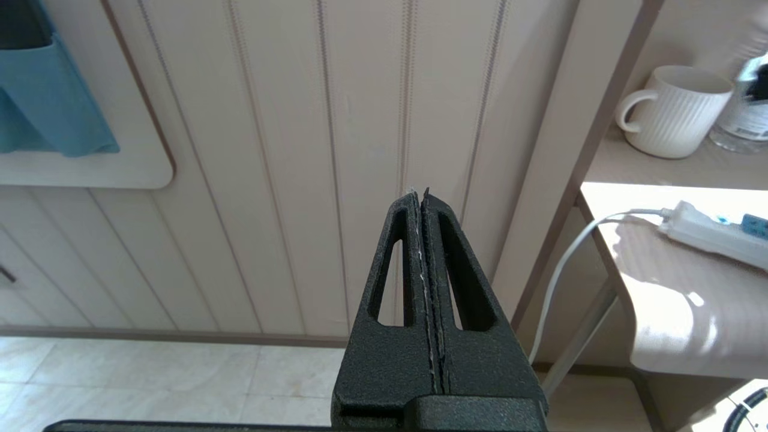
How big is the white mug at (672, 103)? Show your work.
True span ≈ 13.7 cm
Opposite edges: (641, 150), (696, 68)
Apparent span = √((696 - 641)² + (150 - 68)²) = 99 px
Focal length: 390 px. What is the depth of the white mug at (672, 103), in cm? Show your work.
Distance from the camera = focal length · true span / apparent span = 390 · 13.7 / 99 = 54.0 cm
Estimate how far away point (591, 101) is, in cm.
39.0
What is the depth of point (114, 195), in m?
0.682
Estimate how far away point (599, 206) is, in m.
0.465
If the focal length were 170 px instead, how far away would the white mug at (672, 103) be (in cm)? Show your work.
Distance from the camera = focal length · true span / apparent span = 170 · 13.7 / 99 = 23.5 cm
